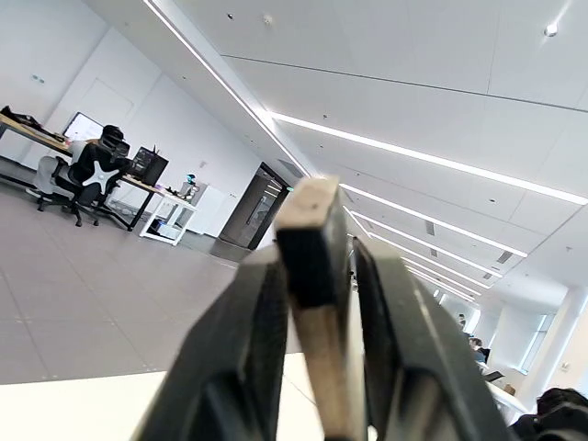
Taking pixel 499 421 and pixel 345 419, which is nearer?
pixel 499 421

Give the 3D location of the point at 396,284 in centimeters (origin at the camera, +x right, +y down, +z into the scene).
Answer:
(2.2, 1.2, 6.8)

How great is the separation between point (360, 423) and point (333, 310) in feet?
0.200

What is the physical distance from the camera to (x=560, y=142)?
6.286 ft

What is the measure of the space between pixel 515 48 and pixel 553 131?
0.698m

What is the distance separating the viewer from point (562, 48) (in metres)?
1.410

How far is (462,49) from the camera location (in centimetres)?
169.9

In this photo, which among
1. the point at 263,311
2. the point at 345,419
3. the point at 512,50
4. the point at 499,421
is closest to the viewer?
the point at 499,421

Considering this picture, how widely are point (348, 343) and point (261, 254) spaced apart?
4.2 centimetres

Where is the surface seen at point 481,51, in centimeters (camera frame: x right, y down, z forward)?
(106.3, -110.2, 166.0)

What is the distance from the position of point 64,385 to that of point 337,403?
446 mm

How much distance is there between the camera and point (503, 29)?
1.490m

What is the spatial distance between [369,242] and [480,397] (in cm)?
5.1

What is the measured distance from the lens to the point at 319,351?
8.6cm

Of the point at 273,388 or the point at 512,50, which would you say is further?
the point at 512,50

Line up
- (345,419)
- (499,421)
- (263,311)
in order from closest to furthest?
(499,421)
(263,311)
(345,419)

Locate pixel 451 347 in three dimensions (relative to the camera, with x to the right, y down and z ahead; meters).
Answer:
(0.027, 0.021, 0.052)

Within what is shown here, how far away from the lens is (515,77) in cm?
168.5

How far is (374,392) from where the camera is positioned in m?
0.076

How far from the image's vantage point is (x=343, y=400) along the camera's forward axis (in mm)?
94

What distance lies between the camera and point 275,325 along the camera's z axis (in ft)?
0.247

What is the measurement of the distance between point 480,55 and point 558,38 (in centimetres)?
38.9

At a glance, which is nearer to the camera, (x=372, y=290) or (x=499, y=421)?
(x=499, y=421)
